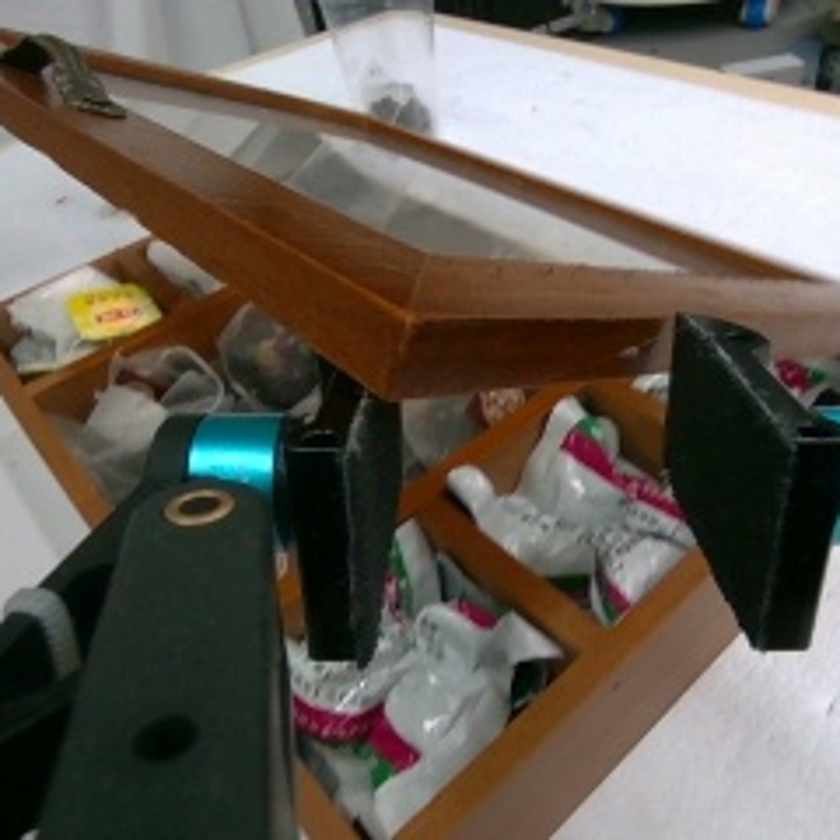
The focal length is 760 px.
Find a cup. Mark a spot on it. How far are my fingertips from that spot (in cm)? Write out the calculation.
Where the fingertips would meet: at (535, 463), depth: about 11.2 cm
Cup: at (390, 68), depth: about 42.3 cm
Forward = object depth - fingertip depth = 42.3 - 11.2 = 31.1 cm
Right of the fingertips: about -5.6 cm
Down from the fingertips: about -20.2 cm
Total distance = sqrt(forward^2 + right^2 + down^2) = sqrt(31.1^2 + (-5.6)^2 + (-20.2)^2) = 37.5 cm
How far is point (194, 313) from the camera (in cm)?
26.3
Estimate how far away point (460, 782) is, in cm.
13.7
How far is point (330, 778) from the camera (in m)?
0.148
